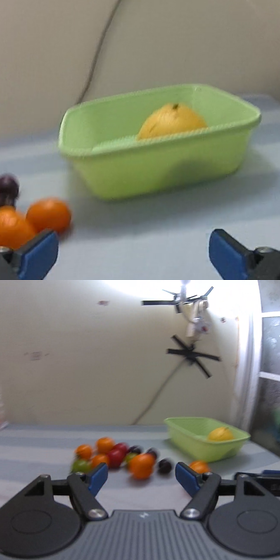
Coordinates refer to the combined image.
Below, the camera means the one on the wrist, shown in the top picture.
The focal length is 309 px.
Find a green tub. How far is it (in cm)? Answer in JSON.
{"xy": [160, 165], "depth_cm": 23.5}
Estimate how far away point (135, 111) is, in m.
0.376
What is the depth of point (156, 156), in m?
0.228
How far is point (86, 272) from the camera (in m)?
0.188
